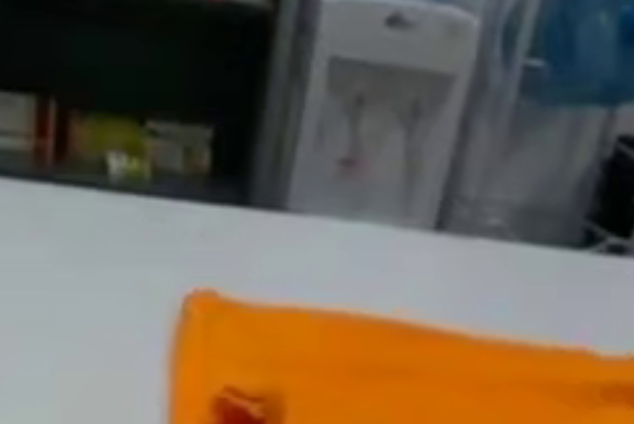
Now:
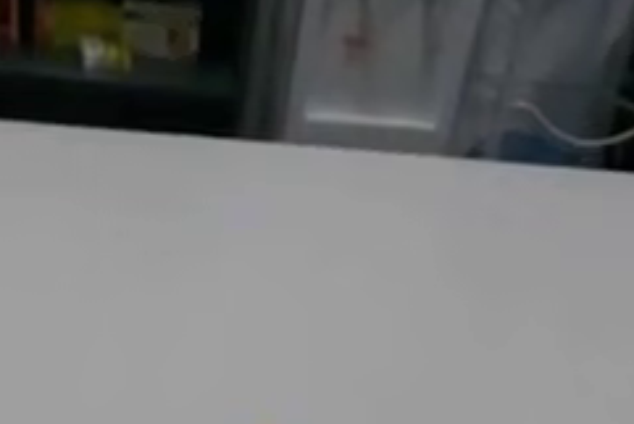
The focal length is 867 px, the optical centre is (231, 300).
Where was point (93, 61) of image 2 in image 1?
[117, 171]
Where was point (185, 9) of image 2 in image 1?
[200, 130]
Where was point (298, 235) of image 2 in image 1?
[251, 263]
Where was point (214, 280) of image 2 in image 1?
[189, 283]
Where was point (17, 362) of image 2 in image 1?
[57, 315]
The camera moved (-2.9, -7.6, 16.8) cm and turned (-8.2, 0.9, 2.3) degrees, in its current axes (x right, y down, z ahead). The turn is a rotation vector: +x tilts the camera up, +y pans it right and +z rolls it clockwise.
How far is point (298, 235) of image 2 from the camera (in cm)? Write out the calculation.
Match in image 1: (251, 263)
Lens distortion: small
Corrected for the turn = (251, 263) rotated by (8.2, -0.9, -2.3) degrees = (234, 137)
Shift in y = 137 - 235 = -98 px
Pixels from centre = 137 - 300 = -163 px
Depth = (focal length * move down - pixels from centre * move ahead) / shift = (867 * (-7.6) - (-163) * 16.8) / (-98) = (-6589.2 - (-2738.4)) / (-98) = -3850.8 / (-98) = 39.3 cm
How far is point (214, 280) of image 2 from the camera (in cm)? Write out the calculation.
Match in image 1: (189, 283)
Lens distortion: small
Corrected for the turn = (189, 283) rotated by (8.2, -0.9, -2.3) degrees = (172, 160)
Shift in y = 160 - 280 = -120 px
Pixels from centre = 160 - 300 = -140 px
Depth = (focal length * move down - pixels from centre * move ahead) / shift = (867 * (-7.6) - (-140) * 16.8) / (-120) = (-6589.2 - (-2352)) / (-120) = -4237.2 / (-120) = 35.3 cm
